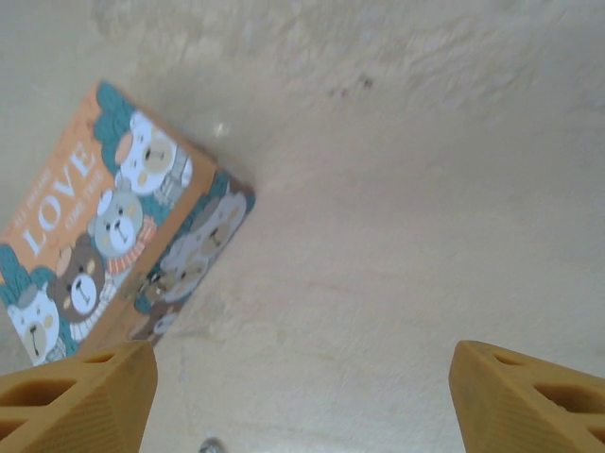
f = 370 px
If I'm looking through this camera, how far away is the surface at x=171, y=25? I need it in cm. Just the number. 34.8
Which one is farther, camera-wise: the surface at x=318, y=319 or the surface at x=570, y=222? surface at x=318, y=319
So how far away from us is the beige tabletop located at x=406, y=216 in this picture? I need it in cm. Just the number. 22.7
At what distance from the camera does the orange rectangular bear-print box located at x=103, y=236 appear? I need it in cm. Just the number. 23.3
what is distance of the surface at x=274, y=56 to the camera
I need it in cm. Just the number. 29.0
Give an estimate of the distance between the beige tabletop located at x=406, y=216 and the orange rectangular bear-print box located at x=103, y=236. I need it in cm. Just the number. 18.9
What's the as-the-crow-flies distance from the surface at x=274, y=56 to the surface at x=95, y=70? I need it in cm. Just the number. 22.2
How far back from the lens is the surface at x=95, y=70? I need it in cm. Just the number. 38.9
